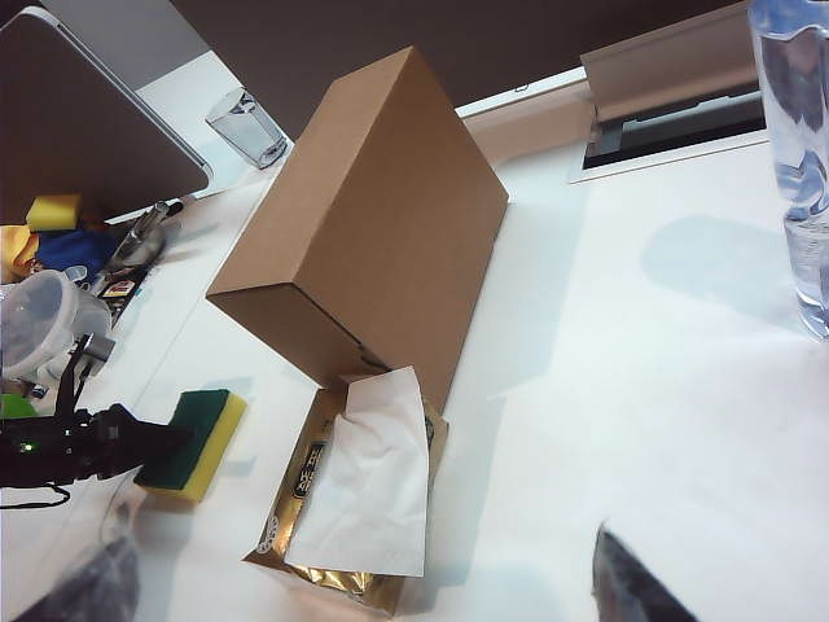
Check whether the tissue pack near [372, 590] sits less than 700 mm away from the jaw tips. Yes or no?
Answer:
Yes
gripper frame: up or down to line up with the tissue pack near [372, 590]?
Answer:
Down
